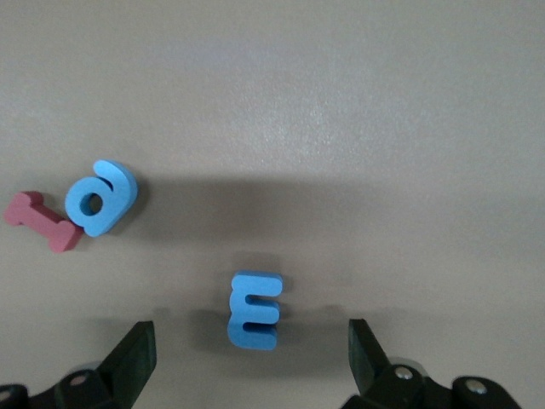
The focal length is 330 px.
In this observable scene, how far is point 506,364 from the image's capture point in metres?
0.17

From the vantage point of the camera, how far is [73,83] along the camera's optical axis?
0.488ft

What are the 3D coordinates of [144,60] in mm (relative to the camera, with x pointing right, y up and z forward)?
(-59, 66, 148)

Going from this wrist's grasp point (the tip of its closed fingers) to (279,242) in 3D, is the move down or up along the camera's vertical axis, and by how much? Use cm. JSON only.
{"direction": "up", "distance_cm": 4.2}

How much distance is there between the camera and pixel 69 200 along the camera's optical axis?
0.15 m

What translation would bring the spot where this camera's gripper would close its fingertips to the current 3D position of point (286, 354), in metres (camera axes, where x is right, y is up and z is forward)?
(0.017, -0.015, 0.001)

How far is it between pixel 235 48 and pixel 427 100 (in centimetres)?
9.0

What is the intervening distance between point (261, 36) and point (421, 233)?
0.387 feet

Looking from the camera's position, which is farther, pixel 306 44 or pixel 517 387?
pixel 517 387

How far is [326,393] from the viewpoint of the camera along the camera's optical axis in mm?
168

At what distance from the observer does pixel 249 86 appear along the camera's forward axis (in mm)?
149

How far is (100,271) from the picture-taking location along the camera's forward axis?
0.522 ft

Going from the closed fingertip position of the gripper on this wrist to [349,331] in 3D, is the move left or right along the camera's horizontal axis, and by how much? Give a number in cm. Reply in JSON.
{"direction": "right", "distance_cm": 4.4}

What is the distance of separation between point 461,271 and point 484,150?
0.193 ft

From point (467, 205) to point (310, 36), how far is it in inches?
4.24

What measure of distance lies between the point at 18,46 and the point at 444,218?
211 mm

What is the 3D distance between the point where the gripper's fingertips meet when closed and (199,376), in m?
0.04

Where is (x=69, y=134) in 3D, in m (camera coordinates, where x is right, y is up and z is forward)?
(-0.095, 0.033, 0.151)

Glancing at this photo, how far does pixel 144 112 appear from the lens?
0.15m

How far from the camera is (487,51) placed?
0.15 metres

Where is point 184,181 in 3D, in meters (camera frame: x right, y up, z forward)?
(-0.042, 0.011, 0.154)

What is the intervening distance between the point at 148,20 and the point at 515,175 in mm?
184

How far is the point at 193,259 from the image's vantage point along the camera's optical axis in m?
0.16
